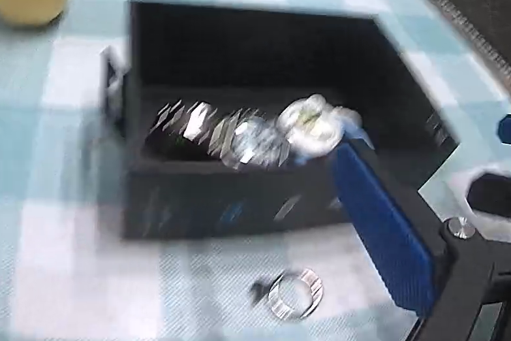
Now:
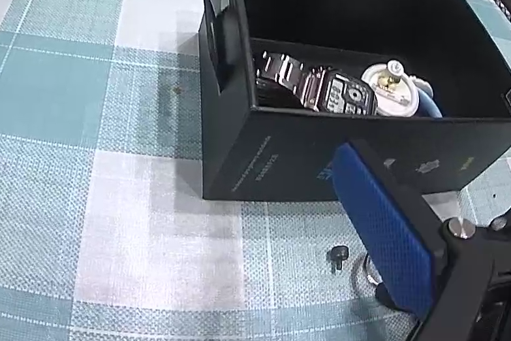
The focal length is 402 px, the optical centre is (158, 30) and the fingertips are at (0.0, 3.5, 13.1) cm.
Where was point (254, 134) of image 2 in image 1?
[141, 193]
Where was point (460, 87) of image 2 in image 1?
[385, 115]
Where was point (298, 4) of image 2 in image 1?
[208, 53]
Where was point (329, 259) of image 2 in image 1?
[252, 290]
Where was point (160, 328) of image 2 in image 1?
out of view
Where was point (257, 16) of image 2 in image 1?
[166, 70]
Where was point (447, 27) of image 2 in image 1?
[367, 57]
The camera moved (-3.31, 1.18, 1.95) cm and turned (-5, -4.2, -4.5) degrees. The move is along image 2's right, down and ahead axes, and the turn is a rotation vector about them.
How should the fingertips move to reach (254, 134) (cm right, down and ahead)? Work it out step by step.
In image 1: (141, 193)
Lens distortion: small
Corrected for the turn = (141, 193) rotated by (5, 4.2, 4.5) degrees = (160, 153)
Shift in x = 160 - 254 = -94 px
Pixels from centre = 160 - 158 = 2 px
Depth = (focal length · move right - pixels from centre · move ahead) / shift = (402 · (-3.31) - 2 · 1.95) / (-94) = (-1330.62 - 3.9) / (-94) = -1334.52 / (-94) = 14.2 cm
Right of the camera ≈ 3.5 cm
Down from the camera ≈ 3.8 cm
Offset = (right, down, depth) - fingertips = (3.5, 3.8, 14.2) - (0.0, 3.5, 13.1) = (3.5, 0.3, 1.1) cm
If I closed now, would that point be between the fingertips? maybe
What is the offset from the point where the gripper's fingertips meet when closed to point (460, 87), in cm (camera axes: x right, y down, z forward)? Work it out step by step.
In image 1: (385, 115)
Lens distortion: too large to triangulate
Depth ≈ 20.4 cm
Right of the camera ≈ 19.5 cm
Down from the camera ≈ 3.6 cm
Offset = (right, down, depth) - fingertips = (19.5, 3.6, 20.4) - (0.0, 3.5, 13.1) = (19.5, 0.1, 7.3) cm
If I closed now, would that point be between the fingertips? no
